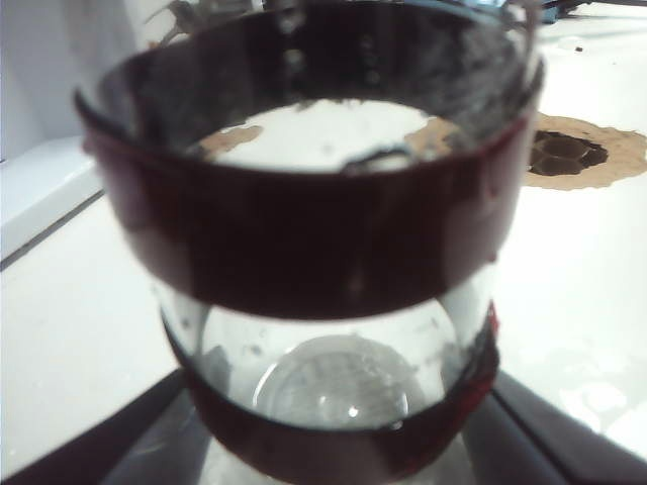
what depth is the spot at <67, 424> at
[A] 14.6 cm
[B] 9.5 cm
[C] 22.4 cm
[A] 14.6 cm
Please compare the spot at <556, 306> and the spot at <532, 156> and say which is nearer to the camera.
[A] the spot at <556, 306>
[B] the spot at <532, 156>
[A] the spot at <556, 306>
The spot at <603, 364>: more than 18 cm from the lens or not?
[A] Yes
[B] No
[B] No
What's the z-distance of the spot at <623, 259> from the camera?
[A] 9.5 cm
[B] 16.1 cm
[B] 16.1 cm
